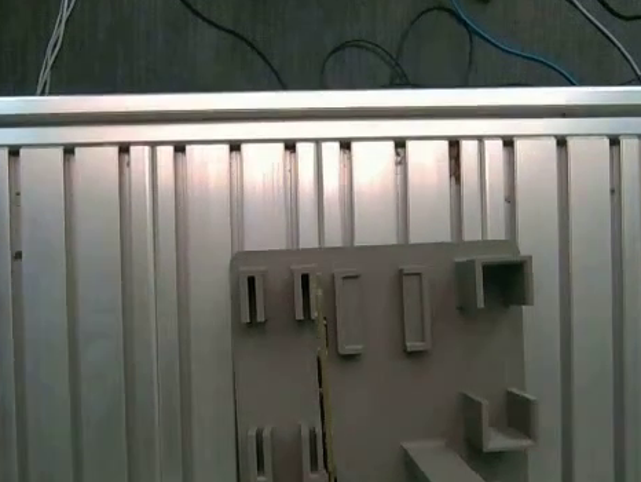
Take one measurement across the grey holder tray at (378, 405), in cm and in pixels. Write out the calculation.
True size ≈ 20.0 cm
Edges: (237, 407), (533, 398)
Size in pixels = √((533 - 237)² + (407 - 398)²) = 296 px
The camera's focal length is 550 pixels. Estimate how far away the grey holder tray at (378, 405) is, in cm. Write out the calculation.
Depth = focal length × true size / size in pixels = 550 × 20.0 / 296 = 37.2 cm
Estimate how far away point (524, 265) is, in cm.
35.1
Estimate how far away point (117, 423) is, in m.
0.390
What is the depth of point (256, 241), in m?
0.392
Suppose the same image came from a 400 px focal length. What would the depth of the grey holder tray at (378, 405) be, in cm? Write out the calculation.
Depth = focal length × true size / size in pixels = 400 × 20.0 / 296 = 27.0 cm
